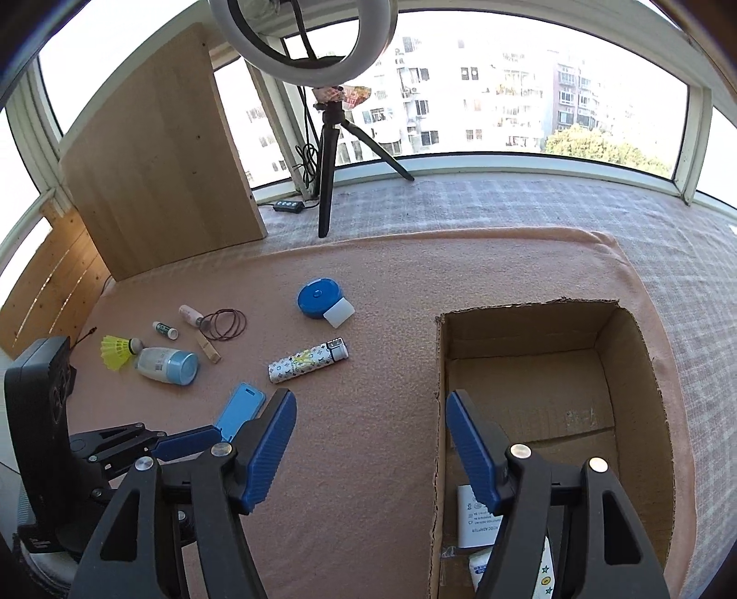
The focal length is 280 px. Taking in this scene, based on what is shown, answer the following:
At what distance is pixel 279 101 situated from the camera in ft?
1.12

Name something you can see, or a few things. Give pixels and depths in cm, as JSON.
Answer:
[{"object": "cardboard box", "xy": [530, 318], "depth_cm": 19.4}, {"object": "white carton", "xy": [475, 521], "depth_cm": 14.2}]

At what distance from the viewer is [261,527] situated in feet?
0.61

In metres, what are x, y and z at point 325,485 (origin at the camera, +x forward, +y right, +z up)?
(0.203, -0.036, -0.135)

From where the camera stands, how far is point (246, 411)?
0.25 meters

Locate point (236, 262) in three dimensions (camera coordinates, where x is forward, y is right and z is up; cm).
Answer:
(41.2, -21.1, 9.1)

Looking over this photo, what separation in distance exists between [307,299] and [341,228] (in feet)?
0.49

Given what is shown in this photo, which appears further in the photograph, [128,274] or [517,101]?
[128,274]

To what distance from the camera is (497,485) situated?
6.3 cm

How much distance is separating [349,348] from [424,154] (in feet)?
1.32

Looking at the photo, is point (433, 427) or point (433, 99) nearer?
point (433, 427)

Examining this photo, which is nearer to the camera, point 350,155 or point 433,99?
point 433,99

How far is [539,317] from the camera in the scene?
0.629 feet

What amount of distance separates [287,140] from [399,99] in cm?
20.6

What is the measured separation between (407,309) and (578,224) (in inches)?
11.68

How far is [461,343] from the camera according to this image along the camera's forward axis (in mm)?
225

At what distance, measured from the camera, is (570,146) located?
375 mm

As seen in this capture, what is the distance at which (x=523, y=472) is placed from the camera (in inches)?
2.48
